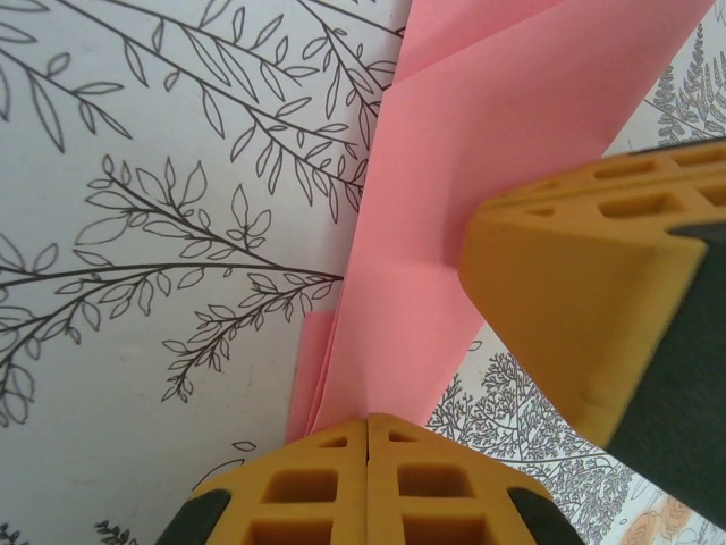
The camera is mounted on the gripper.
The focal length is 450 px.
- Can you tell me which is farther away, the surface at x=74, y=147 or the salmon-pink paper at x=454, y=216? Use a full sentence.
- Measured from the camera, the farther of the surface at x=74, y=147 and the salmon-pink paper at x=454, y=216 is the salmon-pink paper at x=454, y=216.
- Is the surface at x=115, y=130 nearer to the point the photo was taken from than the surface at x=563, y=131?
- Yes.
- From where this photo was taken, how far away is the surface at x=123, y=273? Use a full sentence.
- The distance between the lens and the surface at x=123, y=273 is 0.065 m.
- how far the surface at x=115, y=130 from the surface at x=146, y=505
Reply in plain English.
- Straight-line distance, the surface at x=115, y=130 to the surface at x=146, y=505: 0.060 m.
